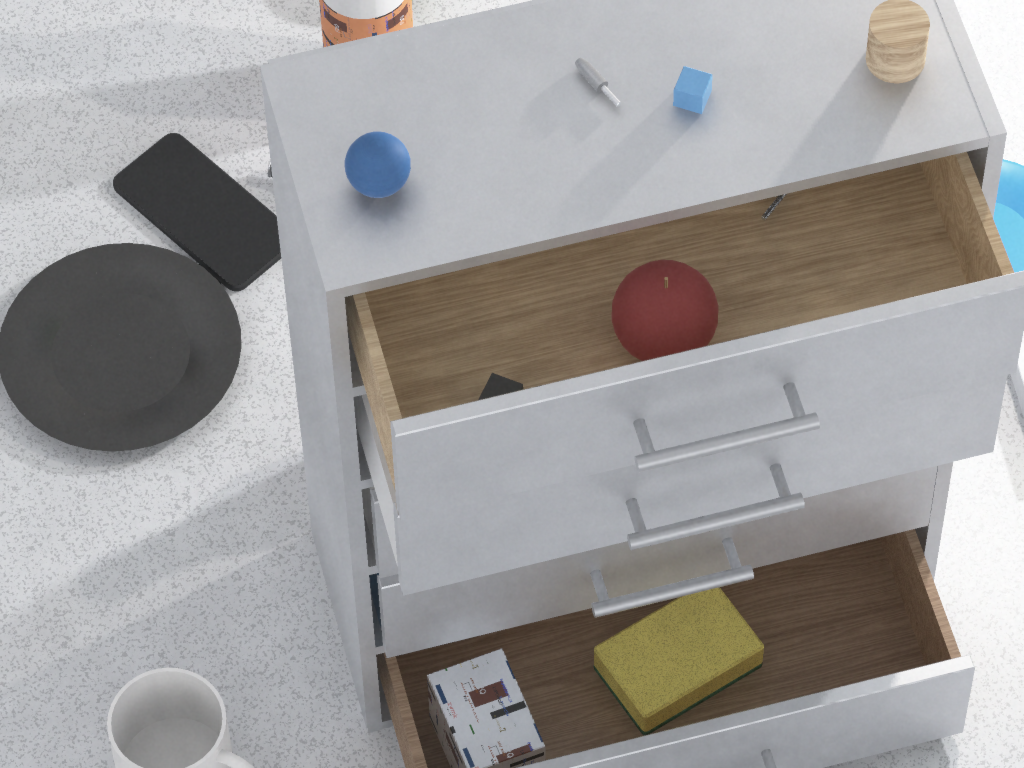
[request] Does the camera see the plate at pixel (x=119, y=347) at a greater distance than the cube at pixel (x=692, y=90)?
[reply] yes
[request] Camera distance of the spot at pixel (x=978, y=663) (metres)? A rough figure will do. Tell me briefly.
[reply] About 3.2 meters.
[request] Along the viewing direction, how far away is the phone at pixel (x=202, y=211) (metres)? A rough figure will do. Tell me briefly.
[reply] I'd say 3.4 meters.
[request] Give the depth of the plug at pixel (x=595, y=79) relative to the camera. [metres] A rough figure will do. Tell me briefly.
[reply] Looks like 2.7 meters.
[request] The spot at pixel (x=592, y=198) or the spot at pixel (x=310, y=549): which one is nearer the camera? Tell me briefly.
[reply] That would be the spot at pixel (x=592, y=198).
